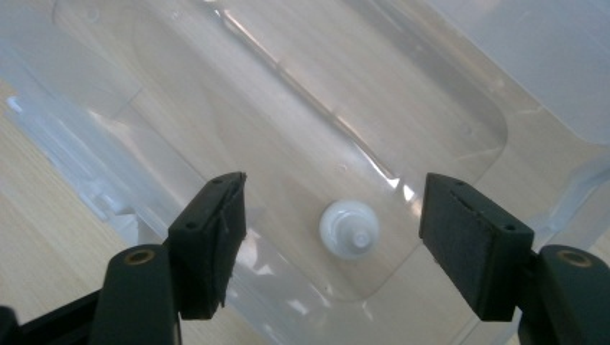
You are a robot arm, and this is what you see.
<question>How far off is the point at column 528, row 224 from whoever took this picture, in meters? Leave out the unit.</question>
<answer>0.208</answer>
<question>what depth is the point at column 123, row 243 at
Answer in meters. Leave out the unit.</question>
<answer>0.212</answer>
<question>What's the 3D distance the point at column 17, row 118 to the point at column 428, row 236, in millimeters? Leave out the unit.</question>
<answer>268</answer>
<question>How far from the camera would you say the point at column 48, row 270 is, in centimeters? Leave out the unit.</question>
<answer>21.1</answer>
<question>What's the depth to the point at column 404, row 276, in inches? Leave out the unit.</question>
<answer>8.2</answer>
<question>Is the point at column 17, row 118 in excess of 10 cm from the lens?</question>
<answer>yes</answer>
